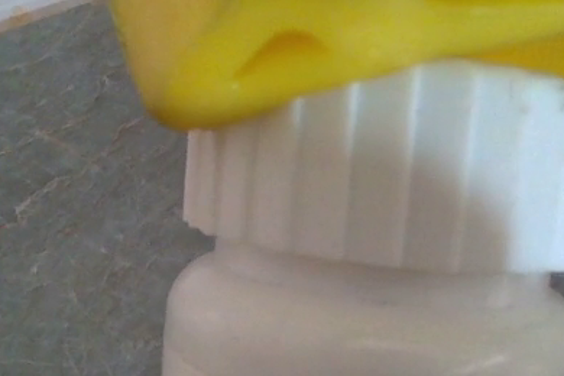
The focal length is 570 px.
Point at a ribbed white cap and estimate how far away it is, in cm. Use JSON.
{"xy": [392, 169], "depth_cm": 4.7}
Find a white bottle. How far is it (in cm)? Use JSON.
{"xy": [372, 356], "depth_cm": 4.8}
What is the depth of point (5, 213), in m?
0.312
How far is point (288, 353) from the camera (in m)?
0.049
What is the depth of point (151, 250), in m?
0.314
